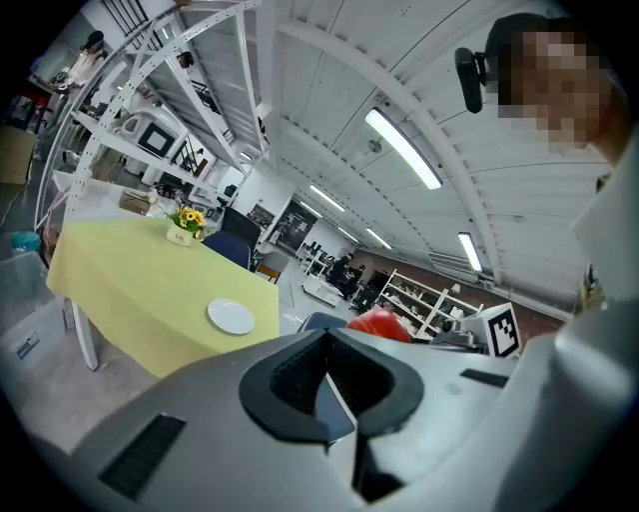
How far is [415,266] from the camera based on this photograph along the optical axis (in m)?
4.369

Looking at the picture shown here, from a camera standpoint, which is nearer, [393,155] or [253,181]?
[393,155]

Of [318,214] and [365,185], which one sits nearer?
[365,185]

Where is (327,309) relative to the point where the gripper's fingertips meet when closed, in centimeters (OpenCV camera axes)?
(14.5, 129.4, 336.7)

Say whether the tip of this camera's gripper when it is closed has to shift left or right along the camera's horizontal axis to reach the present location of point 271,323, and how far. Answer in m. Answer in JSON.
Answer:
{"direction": "left", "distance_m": 0.197}

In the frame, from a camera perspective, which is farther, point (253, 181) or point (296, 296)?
point (253, 181)

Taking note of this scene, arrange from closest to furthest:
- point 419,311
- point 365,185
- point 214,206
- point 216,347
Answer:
point 216,347 → point 214,206 → point 365,185 → point 419,311

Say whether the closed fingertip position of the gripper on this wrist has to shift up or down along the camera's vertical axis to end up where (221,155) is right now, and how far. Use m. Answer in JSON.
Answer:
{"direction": "up", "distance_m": 1.305}

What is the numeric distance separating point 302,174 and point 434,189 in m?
3.950

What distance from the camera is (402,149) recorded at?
135.7 cm

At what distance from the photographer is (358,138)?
6.636 ft

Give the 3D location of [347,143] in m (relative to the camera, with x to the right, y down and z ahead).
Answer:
(0.461, -1.931, 2.273)

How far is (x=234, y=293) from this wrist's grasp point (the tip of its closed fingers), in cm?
57.0

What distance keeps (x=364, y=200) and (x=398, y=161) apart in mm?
1822

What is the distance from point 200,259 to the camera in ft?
1.896

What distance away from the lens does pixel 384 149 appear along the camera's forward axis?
194.3 cm

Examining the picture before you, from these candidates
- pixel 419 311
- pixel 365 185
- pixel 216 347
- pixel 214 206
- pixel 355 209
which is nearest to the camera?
pixel 216 347

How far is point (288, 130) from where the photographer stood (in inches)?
99.69

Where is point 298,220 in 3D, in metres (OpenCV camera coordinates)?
(-0.822, -1.152, 5.126)

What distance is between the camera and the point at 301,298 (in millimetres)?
3187

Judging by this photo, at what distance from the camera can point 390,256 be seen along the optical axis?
4.955 metres

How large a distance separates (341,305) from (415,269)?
2.617m

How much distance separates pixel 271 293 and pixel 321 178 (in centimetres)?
418.3

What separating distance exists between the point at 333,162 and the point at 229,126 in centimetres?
206.7

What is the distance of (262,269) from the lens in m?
1.975

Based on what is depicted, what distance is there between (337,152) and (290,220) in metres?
2.955

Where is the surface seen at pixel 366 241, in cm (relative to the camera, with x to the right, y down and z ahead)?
(155.5, -41.3, 502.1)
